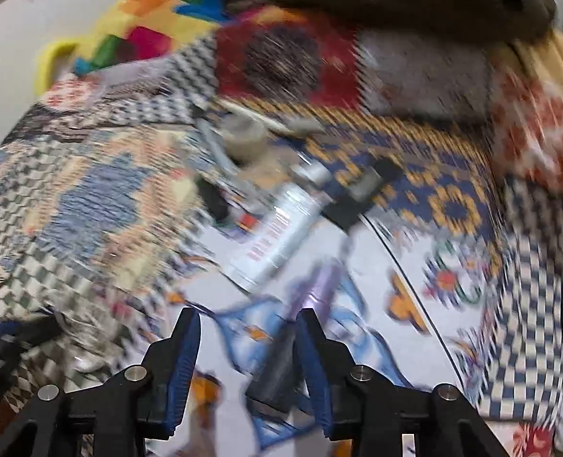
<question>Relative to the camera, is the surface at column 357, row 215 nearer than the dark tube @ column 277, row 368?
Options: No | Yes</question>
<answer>No</answer>
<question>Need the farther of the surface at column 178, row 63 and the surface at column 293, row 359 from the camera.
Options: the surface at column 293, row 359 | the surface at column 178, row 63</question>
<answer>the surface at column 178, row 63</answer>
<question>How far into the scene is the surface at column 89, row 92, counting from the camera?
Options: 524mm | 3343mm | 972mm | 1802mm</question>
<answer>524mm</answer>
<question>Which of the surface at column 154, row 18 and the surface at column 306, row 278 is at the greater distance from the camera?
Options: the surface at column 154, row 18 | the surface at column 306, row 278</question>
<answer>the surface at column 154, row 18</answer>
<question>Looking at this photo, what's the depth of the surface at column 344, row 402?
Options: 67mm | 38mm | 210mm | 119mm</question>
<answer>67mm</answer>
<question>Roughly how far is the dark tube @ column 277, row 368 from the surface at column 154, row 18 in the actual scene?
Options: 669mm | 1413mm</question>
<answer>669mm</answer>
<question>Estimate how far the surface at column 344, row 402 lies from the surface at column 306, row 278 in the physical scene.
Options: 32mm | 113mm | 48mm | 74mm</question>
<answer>113mm</answer>
